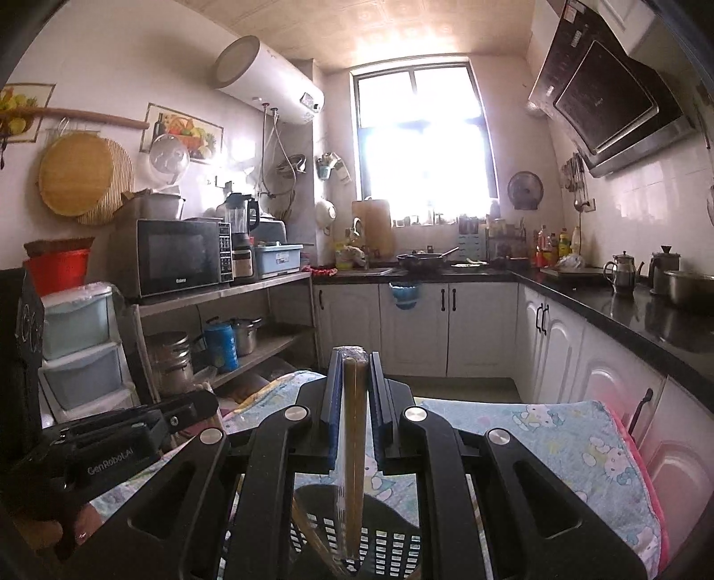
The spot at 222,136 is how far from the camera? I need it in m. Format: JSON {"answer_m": 1.36}
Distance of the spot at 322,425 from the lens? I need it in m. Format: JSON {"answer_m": 0.07}
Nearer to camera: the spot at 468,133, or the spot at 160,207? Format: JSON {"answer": "spot at 160,207"}
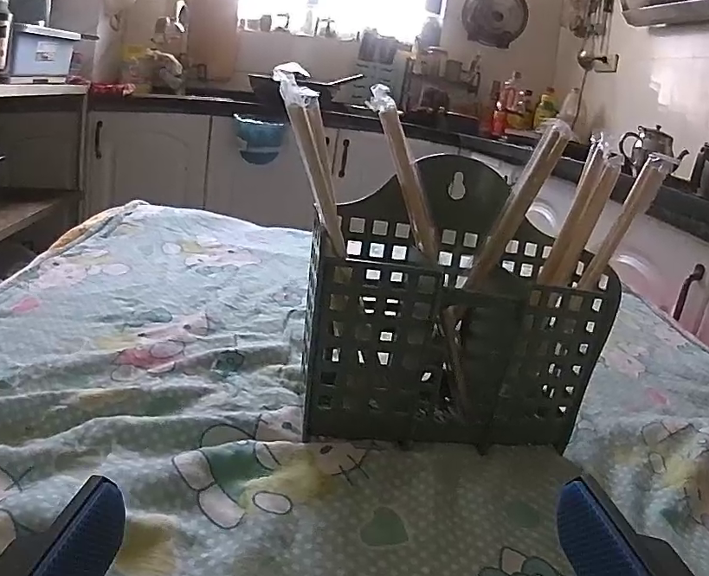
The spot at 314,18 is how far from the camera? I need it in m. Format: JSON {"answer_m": 2.11}
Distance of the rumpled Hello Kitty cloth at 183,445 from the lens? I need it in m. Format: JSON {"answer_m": 0.26}
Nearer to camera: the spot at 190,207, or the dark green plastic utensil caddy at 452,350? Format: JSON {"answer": "dark green plastic utensil caddy at 452,350"}
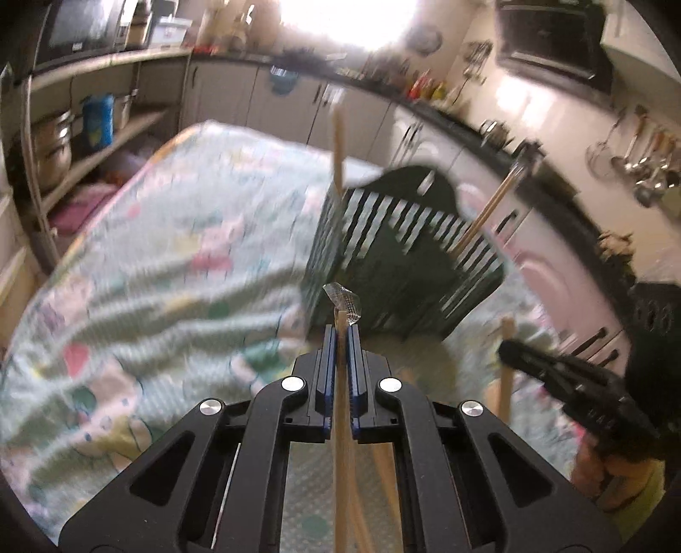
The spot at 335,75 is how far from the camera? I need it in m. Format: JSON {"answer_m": 1.20}
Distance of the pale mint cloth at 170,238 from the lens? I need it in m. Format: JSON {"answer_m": 0.26}
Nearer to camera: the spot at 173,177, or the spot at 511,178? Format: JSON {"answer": "spot at 511,178"}
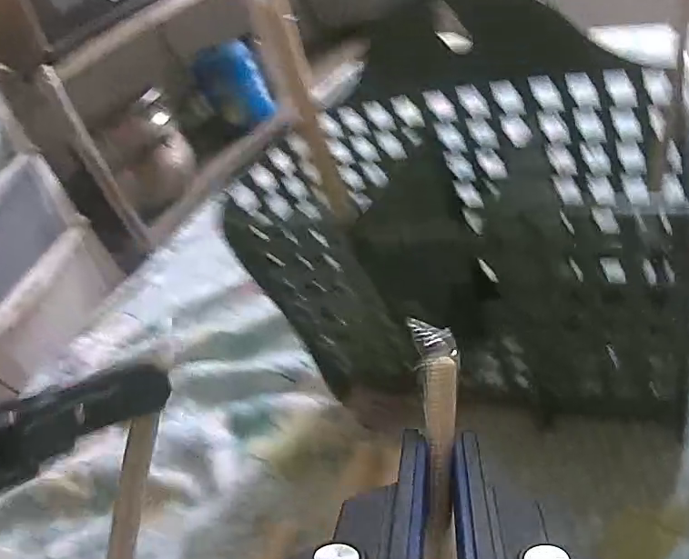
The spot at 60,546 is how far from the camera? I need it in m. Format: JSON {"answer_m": 0.29}
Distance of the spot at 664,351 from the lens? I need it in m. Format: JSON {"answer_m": 0.16}
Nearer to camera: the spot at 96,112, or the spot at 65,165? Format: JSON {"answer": "spot at 65,165"}
